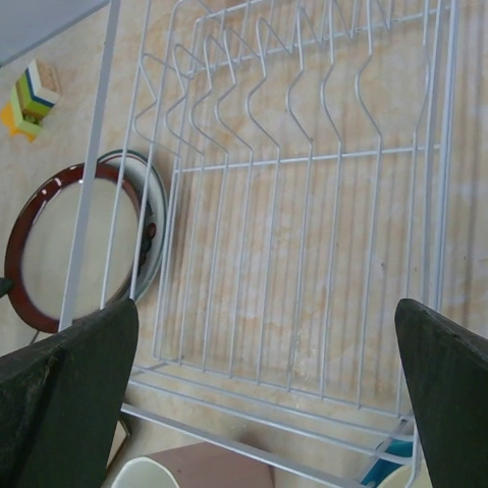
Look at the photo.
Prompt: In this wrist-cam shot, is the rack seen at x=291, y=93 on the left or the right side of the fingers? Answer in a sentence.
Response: The side of the gripper that the rack seen at x=291, y=93 is on is the right.

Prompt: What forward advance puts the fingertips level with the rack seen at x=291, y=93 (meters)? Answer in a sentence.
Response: The fingertips would draw even with the rack seen at x=291, y=93 after a forward move of 0.306 meters.

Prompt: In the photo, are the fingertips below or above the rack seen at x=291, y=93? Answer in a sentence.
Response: In the photo, the fingertips are below the rack seen at x=291, y=93.

